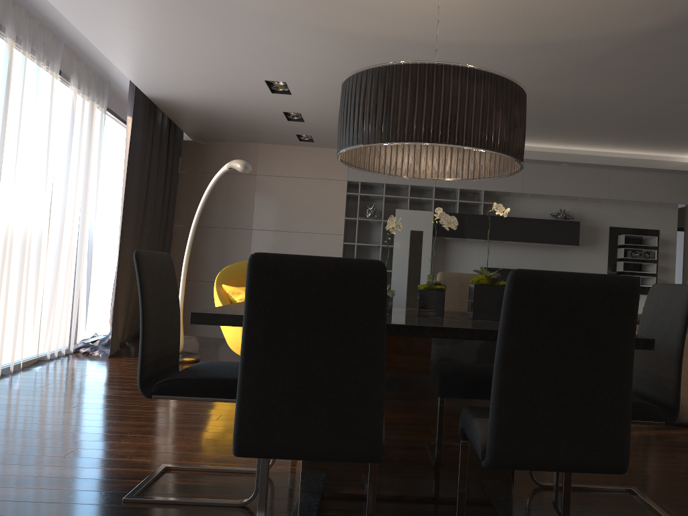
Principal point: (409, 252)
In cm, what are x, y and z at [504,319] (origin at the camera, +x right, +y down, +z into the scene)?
(26, 18, 162)

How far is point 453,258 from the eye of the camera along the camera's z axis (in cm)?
798

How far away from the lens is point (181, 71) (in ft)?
16.0

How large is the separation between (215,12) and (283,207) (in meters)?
3.94

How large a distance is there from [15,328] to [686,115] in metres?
6.22

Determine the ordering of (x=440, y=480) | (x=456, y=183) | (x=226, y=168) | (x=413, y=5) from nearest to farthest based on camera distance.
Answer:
(x=440, y=480)
(x=413, y=5)
(x=226, y=168)
(x=456, y=183)

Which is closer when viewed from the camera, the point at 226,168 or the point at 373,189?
the point at 226,168

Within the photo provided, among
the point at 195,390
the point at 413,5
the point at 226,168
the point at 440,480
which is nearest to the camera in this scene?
the point at 195,390

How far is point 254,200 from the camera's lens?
7.49 meters

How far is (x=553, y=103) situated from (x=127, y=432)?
4.58 meters

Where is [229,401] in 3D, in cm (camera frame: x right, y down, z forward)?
(-69, 58, 228)

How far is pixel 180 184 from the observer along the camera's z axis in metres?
7.61

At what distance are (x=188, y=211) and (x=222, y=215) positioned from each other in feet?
1.52

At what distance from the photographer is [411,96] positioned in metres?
2.17

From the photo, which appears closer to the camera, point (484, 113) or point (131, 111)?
point (484, 113)

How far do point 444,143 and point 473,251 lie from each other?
590 centimetres

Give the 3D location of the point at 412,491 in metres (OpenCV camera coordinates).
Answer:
(0.01, 0.99, 2.45)

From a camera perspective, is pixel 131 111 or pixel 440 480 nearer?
pixel 440 480

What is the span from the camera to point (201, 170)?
7.59 meters

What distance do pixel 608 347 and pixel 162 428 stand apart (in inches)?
103

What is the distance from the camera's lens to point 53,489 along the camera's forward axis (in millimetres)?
2334

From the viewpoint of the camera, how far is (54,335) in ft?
17.0

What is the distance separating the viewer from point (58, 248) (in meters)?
5.07
